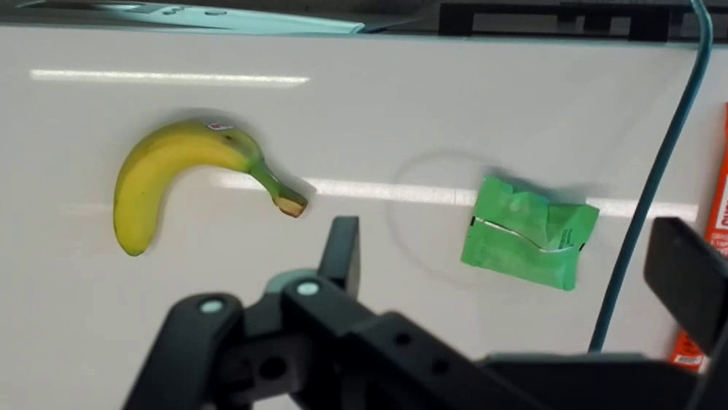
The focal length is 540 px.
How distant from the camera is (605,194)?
43.3 centimetres

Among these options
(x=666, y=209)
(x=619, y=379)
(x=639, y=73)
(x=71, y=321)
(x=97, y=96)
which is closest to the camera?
(x=619, y=379)

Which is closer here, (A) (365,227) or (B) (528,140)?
(B) (528,140)

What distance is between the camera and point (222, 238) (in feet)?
1.734

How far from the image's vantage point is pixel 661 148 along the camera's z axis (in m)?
0.371

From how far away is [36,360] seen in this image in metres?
0.640

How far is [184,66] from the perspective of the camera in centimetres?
47.2

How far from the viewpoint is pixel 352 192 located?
0.483 m

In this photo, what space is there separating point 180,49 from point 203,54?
0.020m

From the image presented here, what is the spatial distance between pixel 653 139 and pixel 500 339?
0.743 ft

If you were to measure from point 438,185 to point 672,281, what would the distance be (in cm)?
32.3

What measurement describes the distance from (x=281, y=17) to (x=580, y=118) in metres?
0.316

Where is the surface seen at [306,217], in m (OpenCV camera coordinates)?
(-0.052, 0.011, 0.501)

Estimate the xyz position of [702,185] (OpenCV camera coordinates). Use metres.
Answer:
(0.272, -0.015, 0.412)

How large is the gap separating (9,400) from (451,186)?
0.592 meters

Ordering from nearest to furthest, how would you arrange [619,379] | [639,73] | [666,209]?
[619,379] → [639,73] → [666,209]

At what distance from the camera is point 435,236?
1.576 ft

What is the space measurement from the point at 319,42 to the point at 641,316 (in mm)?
367

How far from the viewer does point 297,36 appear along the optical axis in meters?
0.444

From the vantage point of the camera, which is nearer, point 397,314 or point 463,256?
point 397,314

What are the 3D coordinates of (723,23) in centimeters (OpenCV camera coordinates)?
(46.5, -23.5, 65.6)

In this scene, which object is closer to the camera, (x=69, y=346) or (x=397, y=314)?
(x=397, y=314)

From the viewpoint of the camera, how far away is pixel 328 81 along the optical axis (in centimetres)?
44.9
